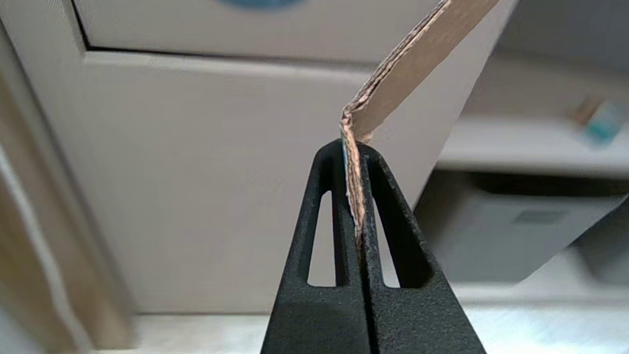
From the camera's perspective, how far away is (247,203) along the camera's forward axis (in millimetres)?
537

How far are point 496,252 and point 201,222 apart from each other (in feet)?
1.634

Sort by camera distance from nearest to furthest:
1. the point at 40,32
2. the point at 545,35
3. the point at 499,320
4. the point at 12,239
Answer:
the point at 40,32 < the point at 12,239 < the point at 545,35 < the point at 499,320

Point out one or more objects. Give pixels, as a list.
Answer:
- bent brown cardboard scrap [436,35]

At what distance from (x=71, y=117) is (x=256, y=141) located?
0.177 m

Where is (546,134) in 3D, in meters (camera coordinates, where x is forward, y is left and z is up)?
(0.566, -0.301, 0.056)

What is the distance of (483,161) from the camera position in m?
0.526

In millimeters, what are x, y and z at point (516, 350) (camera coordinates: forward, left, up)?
(835, -387, -333)

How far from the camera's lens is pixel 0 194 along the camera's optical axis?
0.417 m

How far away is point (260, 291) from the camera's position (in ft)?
2.382

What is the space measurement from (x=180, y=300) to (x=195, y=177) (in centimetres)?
34.6

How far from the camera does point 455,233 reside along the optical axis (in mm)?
700

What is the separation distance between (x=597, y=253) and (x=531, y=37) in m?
0.496

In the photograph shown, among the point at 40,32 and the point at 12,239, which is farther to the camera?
the point at 12,239

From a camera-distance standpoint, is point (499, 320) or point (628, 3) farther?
point (499, 320)

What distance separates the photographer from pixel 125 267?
2.146ft

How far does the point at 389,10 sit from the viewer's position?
0.356m

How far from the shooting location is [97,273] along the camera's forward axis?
1.944 ft
